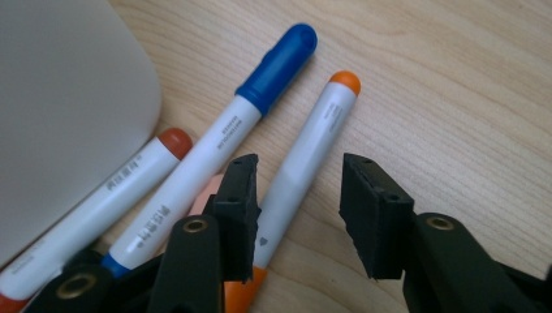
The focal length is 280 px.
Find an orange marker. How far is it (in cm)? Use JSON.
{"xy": [306, 157], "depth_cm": 11.4}
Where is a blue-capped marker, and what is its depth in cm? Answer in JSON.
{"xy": [228, 131], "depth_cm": 11.7}
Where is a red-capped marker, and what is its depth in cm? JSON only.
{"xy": [111, 189], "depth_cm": 11.2}
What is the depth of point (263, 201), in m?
0.111
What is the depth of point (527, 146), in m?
0.120
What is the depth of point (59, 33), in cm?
6.7
